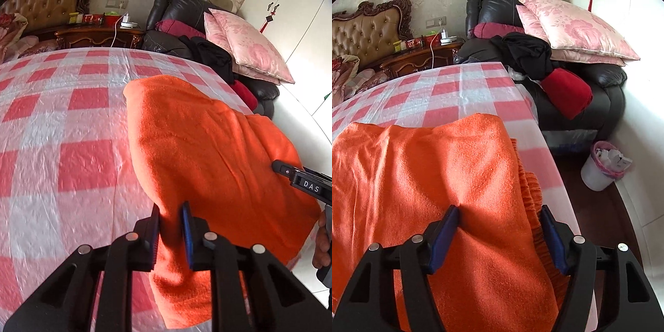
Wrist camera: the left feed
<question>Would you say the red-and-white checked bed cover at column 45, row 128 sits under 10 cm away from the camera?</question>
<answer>no</answer>
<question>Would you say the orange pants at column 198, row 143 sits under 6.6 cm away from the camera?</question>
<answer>no</answer>
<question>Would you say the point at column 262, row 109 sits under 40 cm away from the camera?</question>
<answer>no</answer>
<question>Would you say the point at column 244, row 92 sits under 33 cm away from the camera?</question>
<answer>no</answer>
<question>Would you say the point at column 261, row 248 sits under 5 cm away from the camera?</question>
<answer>no</answer>
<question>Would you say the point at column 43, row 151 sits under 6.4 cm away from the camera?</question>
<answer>no</answer>
